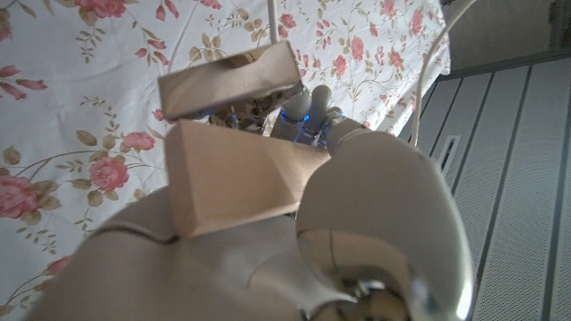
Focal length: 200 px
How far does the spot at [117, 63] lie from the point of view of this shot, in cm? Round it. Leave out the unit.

32

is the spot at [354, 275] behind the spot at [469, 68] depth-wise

no

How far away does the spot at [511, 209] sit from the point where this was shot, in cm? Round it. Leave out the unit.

102

